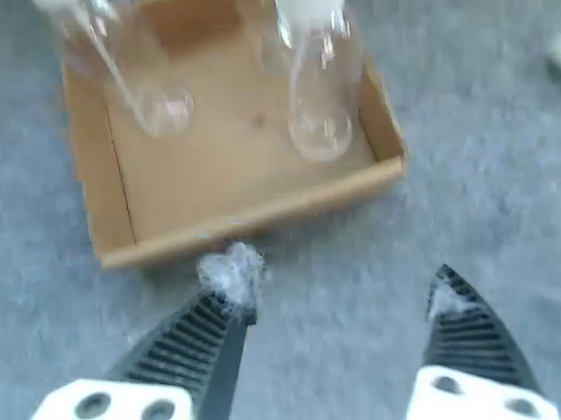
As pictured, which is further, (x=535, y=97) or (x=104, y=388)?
(x=535, y=97)

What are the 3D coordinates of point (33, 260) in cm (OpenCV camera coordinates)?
(-15.1, 3.1, 24.4)

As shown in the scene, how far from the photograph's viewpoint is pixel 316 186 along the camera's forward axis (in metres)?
0.22

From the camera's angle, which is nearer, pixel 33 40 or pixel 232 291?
pixel 232 291

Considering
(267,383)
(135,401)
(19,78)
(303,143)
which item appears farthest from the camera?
(19,78)

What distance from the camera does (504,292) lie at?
199 mm

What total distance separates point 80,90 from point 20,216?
3.54 inches

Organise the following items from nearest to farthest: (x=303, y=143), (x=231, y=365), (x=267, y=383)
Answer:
(x=231, y=365)
(x=267, y=383)
(x=303, y=143)

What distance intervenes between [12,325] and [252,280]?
19.9 cm

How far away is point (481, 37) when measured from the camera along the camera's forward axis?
229mm

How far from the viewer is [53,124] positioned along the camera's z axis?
265 mm

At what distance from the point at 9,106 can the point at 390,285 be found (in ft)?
0.91

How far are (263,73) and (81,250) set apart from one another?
15.5 centimetres

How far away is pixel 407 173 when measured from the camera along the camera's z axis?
219 millimetres

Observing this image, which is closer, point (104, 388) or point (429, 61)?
point (104, 388)

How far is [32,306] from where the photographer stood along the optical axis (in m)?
0.24

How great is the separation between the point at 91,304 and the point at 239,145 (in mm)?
127

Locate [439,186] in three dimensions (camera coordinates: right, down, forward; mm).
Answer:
(86, -12, 214)

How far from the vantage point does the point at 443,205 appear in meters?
0.21

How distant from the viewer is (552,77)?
21.7 centimetres

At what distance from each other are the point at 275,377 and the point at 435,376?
14.6cm

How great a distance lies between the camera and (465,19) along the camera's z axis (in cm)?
23.4

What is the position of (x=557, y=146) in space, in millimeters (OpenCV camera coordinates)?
(146, -33, 209)
